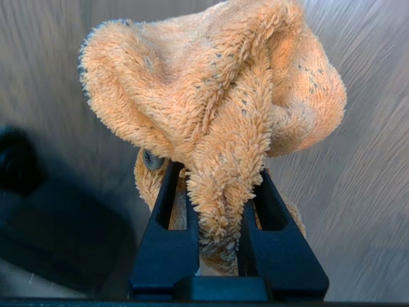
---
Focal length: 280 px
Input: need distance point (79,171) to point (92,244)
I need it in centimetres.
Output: 15.1
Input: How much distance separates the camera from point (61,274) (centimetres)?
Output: 33.1
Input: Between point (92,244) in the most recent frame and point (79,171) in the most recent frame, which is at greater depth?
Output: point (79,171) in the most recent frame
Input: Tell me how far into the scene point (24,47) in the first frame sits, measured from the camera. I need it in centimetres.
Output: 37.6
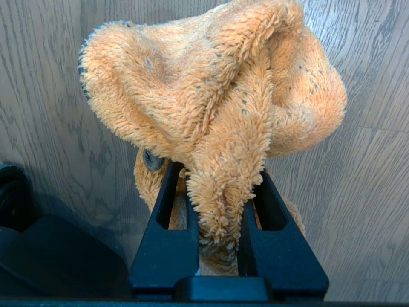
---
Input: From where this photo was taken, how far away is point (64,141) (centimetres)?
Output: 43.9
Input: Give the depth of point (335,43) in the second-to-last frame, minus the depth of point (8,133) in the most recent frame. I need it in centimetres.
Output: -9.0
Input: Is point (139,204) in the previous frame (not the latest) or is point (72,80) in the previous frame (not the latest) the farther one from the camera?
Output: point (139,204) in the previous frame (not the latest)
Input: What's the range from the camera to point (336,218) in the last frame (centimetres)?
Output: 49.2
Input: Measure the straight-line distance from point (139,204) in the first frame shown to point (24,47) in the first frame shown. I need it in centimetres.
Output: 31.8
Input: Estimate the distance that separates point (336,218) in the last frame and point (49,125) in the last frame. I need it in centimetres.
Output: 51.1
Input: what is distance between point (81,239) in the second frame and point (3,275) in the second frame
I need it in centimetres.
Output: 17.5
